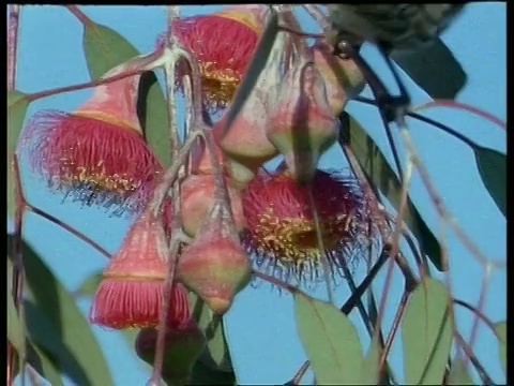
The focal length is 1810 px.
the red-brown twig seen at <67, 228> camera depth:
57.7 cm
sensor-to-narrow pointed leaf seen at <392, 189> distance:
56.7 cm
the ribbed gum nut seen at <302, 121> depth:
50.9 cm
d(the red flower stamen seen at <95, 147>, the red-brown twig seen at <67, 228>):
2.7 cm
the ribbed gum nut seen at <302, 121>–the narrow pointed leaf seen at <392, 189> distance:
6.7 cm
range the spot at <110, 88> to the spot at <24, 278>:
6.7 cm
measured depth of the red flower stamen seen at <95, 147>:
57.8 cm
